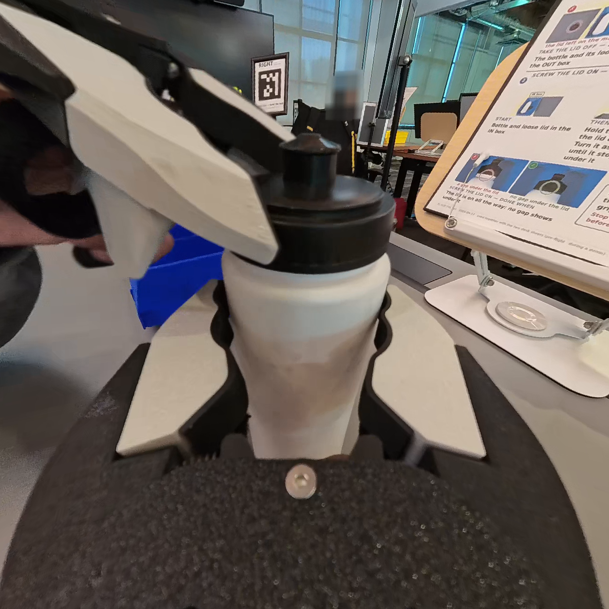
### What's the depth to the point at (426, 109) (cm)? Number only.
223.6

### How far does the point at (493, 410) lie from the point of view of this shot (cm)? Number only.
6.7

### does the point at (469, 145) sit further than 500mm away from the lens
Nope

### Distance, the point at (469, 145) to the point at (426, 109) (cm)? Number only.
258.3

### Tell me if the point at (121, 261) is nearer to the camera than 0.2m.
Yep

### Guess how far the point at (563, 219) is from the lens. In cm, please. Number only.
25.0

